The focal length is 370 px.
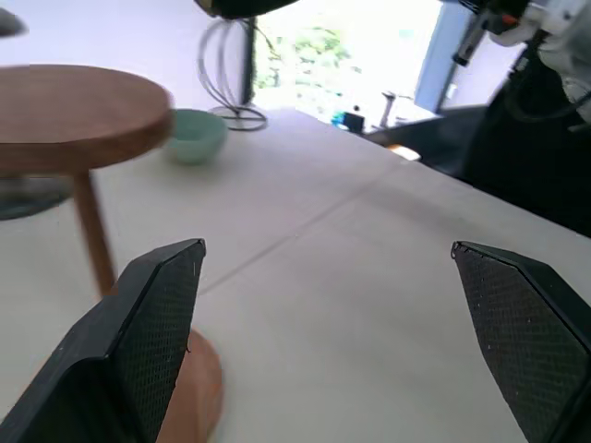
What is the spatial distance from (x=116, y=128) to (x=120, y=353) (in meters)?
0.12

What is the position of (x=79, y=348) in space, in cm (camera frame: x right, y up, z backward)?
(-3.4, -2.0, -5.7)

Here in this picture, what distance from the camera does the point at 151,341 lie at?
6.8 centimetres

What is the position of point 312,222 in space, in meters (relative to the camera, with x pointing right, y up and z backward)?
(0.025, 0.000, -0.546)

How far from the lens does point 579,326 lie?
0.06m

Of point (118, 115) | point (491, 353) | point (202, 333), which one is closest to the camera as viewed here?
point (491, 353)

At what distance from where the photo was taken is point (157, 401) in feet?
0.23

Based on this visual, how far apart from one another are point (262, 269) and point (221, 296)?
0.07 meters

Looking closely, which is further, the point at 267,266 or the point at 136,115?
the point at 267,266

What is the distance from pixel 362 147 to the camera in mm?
822

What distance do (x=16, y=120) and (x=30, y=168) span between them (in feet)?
0.09

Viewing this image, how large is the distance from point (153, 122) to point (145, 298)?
4.56 inches

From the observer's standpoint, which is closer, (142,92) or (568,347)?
(568,347)

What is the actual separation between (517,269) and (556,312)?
13 millimetres

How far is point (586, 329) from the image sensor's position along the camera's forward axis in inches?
2.36

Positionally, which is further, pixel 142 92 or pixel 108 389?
pixel 142 92

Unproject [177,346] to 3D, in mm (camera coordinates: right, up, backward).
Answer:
(-26, -27, -81)

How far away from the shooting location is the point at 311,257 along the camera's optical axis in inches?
18.89

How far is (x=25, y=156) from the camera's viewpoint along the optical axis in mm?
132

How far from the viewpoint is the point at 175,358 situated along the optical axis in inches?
3.12

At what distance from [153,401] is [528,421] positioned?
0.07 meters

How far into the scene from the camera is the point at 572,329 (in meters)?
0.06

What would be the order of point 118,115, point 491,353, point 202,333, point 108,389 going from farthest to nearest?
point 202,333 → point 118,115 → point 491,353 → point 108,389
